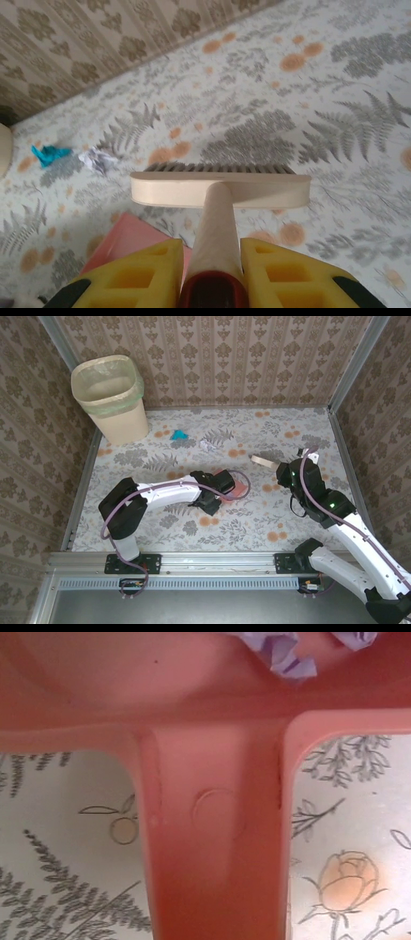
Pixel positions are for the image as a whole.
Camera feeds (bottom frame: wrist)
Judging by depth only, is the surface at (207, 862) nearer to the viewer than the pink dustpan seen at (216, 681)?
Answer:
Yep
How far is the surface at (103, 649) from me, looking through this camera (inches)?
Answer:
It's about 4.1 inches away.
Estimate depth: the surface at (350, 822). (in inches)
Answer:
4.4 inches.
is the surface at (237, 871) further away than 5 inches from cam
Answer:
Nope
